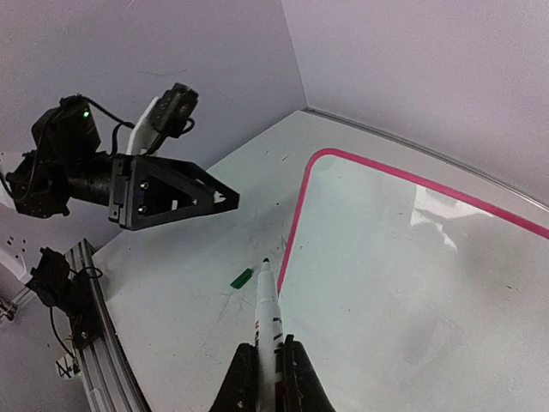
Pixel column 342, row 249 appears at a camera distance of 25.2cm.
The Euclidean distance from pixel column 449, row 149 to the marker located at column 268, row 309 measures 63.2cm.
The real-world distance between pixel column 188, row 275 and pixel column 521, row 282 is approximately 50.3cm.
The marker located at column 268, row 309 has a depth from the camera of 10.6cm.
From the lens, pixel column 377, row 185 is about 22.4cm away.
